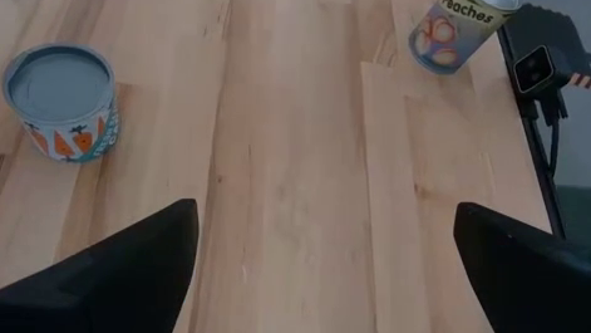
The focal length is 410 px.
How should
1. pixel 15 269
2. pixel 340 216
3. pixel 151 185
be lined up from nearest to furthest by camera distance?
pixel 15 269 < pixel 151 185 < pixel 340 216

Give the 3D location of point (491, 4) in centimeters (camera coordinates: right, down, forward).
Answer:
(17.9, -14.8, 36.4)

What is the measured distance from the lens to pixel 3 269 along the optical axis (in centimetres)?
25.8

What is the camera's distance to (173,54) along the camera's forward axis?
359 millimetres

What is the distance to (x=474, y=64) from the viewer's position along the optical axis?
1.560 ft

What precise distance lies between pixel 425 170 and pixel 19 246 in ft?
1.09

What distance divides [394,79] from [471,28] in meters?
0.09

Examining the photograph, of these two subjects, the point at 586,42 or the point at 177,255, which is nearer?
the point at 177,255

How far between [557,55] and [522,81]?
1.67 inches

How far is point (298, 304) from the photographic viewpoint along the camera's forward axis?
30.2cm

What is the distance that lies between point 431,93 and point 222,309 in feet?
0.99

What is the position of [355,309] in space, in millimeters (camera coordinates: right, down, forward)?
(46, 109, 313)

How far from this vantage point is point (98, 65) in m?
0.28

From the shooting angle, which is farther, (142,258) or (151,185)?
(151,185)

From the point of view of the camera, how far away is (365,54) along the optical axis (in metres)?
0.43

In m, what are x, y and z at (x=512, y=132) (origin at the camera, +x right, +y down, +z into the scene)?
(0.241, -0.038, 0.446)

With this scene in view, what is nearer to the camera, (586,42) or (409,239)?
(409,239)

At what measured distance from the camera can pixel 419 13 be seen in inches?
19.06

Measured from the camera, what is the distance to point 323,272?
1.041ft

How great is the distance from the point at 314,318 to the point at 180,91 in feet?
0.70

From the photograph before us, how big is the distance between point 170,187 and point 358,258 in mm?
158

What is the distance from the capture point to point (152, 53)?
0.35 m

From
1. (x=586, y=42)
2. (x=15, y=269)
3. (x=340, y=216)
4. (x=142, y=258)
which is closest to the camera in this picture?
(x=142, y=258)
